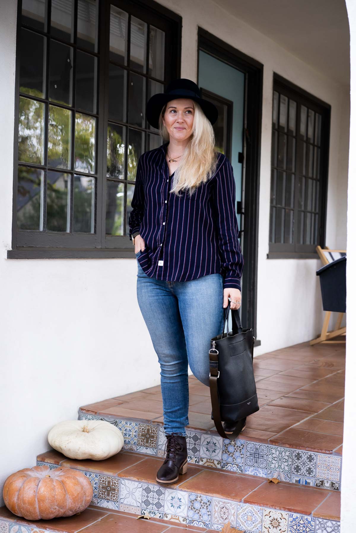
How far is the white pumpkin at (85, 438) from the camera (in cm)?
302.0
